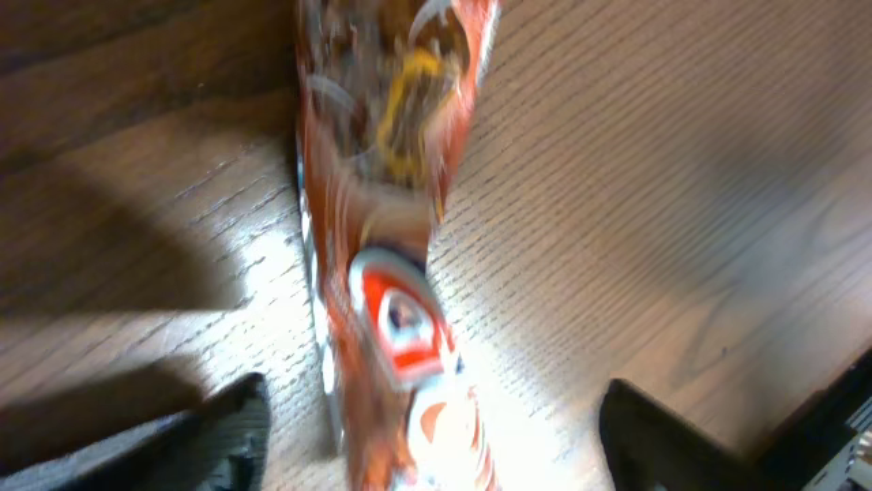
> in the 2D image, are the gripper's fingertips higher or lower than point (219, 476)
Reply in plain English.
The gripper's fingertips are higher in the 2D image.
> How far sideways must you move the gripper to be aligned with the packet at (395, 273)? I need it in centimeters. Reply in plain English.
It's 0.7 centimetres left.
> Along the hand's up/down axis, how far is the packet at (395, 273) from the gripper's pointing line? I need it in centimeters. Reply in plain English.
Moving 3.0 centimetres up aligns it.
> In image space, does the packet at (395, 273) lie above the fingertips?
Yes.
